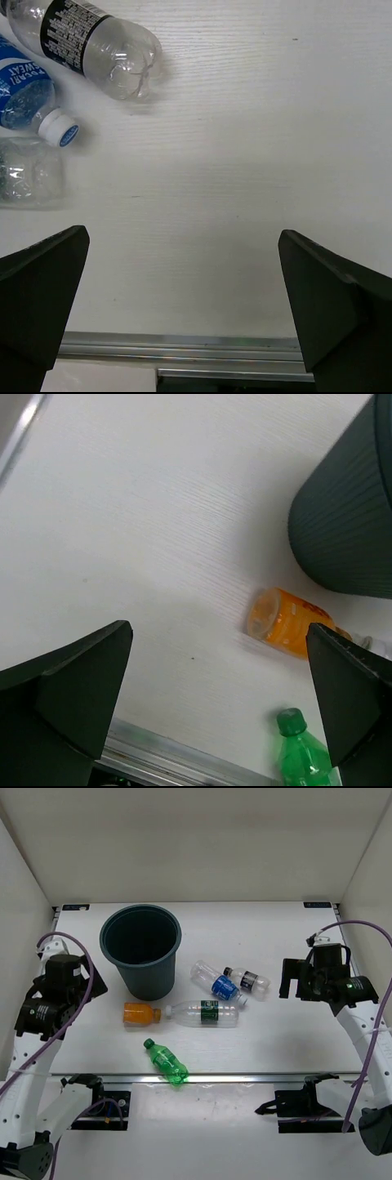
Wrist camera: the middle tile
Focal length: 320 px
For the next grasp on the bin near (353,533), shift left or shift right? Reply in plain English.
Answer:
Easy: right.
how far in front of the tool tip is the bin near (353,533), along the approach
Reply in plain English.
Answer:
Approx. 3.8 in.
